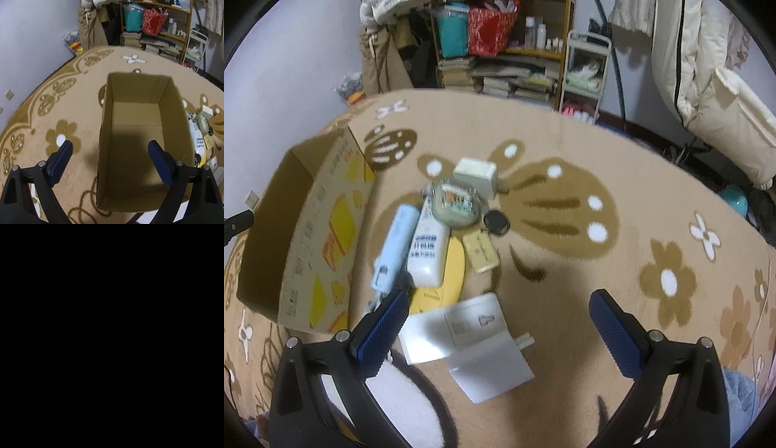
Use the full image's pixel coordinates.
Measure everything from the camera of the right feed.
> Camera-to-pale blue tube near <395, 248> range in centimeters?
Roughly 21.7 cm from the viewpoint.
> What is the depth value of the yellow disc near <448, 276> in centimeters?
It's roughly 22.1 cm from the lens.
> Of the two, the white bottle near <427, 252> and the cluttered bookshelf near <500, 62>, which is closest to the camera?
The white bottle is closer to the camera.
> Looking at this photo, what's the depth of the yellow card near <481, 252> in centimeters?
It's 23.7 cm away.
